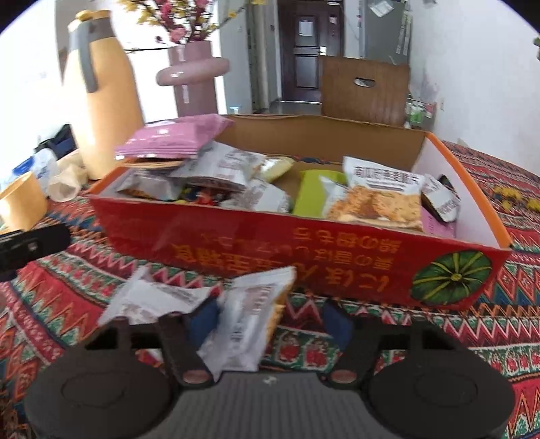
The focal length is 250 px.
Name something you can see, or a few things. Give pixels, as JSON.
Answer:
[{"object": "white snack packet", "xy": [250, 320]}]

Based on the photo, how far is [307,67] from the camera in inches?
143.81

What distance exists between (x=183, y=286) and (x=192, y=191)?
7.7 centimetres

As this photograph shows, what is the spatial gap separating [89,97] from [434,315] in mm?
499

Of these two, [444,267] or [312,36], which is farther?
[312,36]

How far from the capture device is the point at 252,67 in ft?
9.284

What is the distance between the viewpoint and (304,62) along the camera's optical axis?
3613 millimetres

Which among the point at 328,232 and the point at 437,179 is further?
the point at 437,179

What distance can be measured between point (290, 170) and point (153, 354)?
0.880ft

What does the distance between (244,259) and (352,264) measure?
0.069 metres

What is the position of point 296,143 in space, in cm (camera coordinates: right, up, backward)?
(3.5, 13.8, -32.5)

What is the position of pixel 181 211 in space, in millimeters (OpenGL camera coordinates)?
(-55, 20, -147)

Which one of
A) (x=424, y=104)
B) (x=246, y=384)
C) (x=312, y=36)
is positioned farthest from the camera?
(x=312, y=36)

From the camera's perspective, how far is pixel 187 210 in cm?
14.5

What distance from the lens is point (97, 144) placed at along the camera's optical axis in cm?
31.6

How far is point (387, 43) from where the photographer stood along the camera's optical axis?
185.7 cm

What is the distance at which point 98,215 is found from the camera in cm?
18.0

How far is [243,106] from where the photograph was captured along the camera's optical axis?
9.400ft
